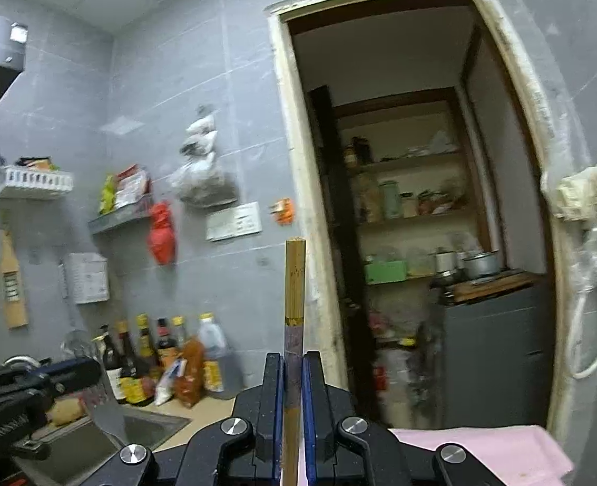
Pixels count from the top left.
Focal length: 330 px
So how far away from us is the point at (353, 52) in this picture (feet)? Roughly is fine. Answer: Approximately 6 ft
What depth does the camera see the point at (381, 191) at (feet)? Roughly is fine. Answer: Approximately 7 ft
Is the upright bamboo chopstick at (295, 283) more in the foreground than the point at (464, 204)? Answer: Yep
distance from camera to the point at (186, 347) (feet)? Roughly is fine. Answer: Approximately 3 ft
